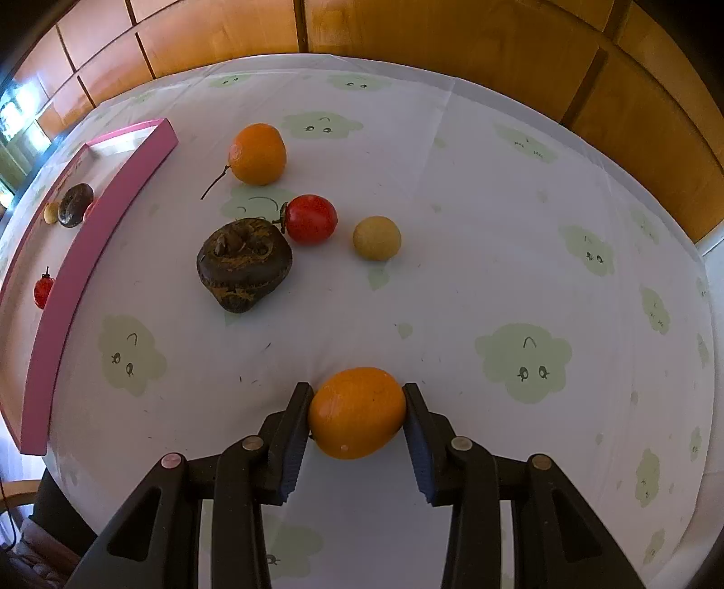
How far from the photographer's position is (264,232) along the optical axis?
5.00 inches

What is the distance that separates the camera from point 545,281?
0.489ft

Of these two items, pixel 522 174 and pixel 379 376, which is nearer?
pixel 379 376

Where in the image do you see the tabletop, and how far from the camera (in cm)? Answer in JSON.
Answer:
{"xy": [453, 190], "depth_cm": 16.8}

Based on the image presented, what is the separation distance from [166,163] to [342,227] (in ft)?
0.598

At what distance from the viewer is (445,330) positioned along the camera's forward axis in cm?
13.7

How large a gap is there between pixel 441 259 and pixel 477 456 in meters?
0.110

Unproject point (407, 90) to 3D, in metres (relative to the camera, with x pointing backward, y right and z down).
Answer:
(-0.214, 0.053, -0.232)

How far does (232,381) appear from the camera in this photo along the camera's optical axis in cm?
12.5

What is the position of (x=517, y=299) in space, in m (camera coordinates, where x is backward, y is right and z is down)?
(-0.144, 0.095, -0.010)

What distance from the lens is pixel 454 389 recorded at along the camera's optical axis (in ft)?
0.417

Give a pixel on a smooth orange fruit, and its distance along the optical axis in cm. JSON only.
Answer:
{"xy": [358, 412], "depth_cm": 9.5}

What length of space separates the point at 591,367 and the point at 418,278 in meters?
0.132

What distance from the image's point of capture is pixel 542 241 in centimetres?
15.9

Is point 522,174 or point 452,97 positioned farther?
point 452,97

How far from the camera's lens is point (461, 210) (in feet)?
0.534

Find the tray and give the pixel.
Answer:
(113, 200)

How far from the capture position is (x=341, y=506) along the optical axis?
107 millimetres

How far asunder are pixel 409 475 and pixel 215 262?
0.135 metres

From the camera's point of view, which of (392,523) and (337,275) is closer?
(392,523)
